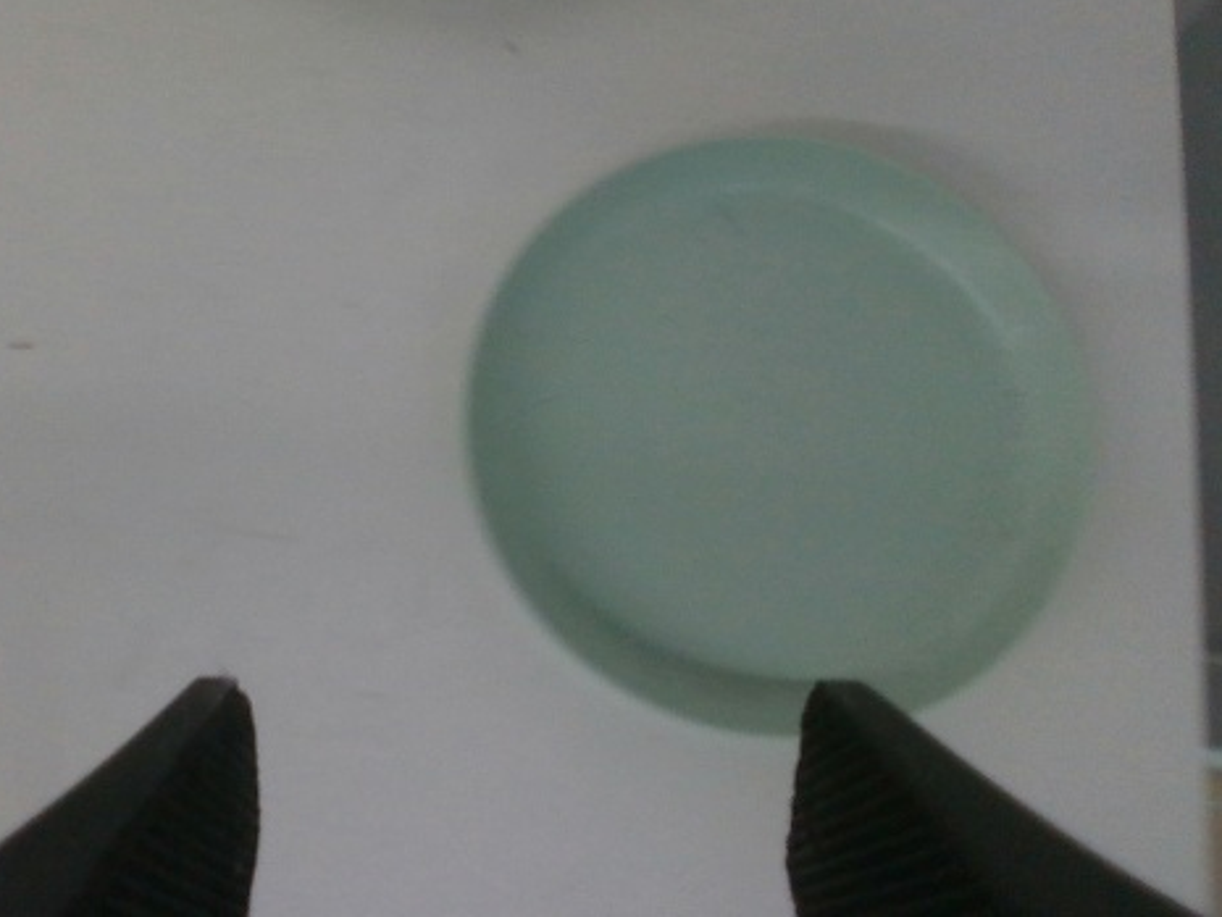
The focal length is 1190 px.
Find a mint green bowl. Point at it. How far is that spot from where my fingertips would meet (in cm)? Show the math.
Where the fingertips would meet: at (534, 758), depth ≈ 11.9 cm
Mint green bowl: at (779, 432), depth ≈ 37.3 cm
Ahead = object depth - fingertip depth = 37.3 - 11.9 = 25.4 cm
Right of the fingertips ≈ 9.1 cm
Down from the fingertips ≈ -3.4 cm
Straight-line distance = √(ahead² + right² + down²) = √(25.4² + 9.1² + (-3.4)²) = 27.2 cm
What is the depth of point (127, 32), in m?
0.40
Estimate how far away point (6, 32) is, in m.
0.40
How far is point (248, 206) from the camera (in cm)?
38.9
